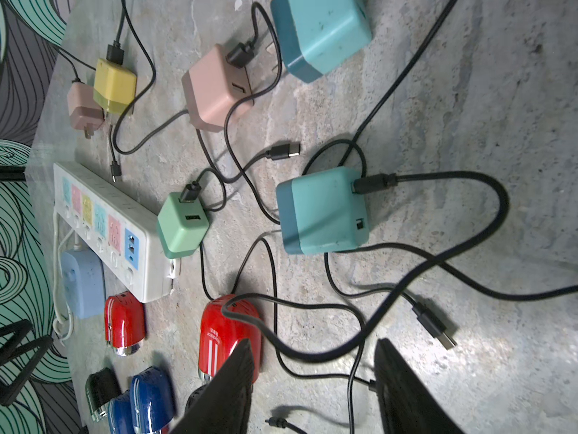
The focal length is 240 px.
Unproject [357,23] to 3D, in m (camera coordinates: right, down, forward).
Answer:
(0.033, -0.086, 0.113)

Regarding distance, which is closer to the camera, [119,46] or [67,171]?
[119,46]

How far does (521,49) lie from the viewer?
93 millimetres

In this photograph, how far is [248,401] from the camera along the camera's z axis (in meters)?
0.093

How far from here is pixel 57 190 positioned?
40.7 cm

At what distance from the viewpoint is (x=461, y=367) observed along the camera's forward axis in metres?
0.119

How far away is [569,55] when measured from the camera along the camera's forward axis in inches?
3.35

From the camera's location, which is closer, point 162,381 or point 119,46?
point 119,46

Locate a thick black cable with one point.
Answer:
(331,355)

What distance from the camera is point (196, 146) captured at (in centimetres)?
23.7

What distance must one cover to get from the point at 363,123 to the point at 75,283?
0.483 metres

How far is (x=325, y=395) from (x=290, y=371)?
0.031 meters

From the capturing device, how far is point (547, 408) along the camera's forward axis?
0.099 metres

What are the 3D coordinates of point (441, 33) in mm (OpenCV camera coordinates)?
(73, -82, 110)

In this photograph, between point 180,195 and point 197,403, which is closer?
point 197,403

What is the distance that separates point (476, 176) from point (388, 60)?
7.2cm

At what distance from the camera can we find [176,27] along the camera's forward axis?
0.779ft

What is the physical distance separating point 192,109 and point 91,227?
0.250m
